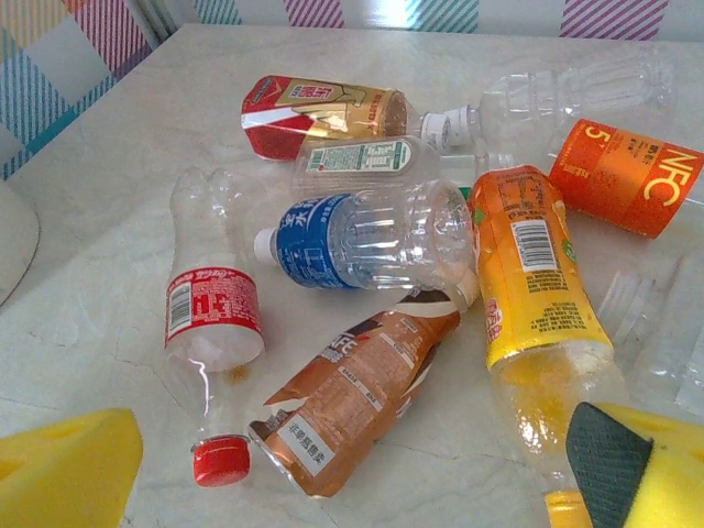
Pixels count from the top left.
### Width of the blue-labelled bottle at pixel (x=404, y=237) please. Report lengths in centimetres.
Just about 6.1 centimetres.

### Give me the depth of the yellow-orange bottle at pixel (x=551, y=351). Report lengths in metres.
Somewhere near 0.209 metres.

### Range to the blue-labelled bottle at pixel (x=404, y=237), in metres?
It's about 0.244 metres away.

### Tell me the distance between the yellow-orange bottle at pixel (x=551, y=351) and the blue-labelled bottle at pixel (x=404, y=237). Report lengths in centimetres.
I get 9.5 centimetres.

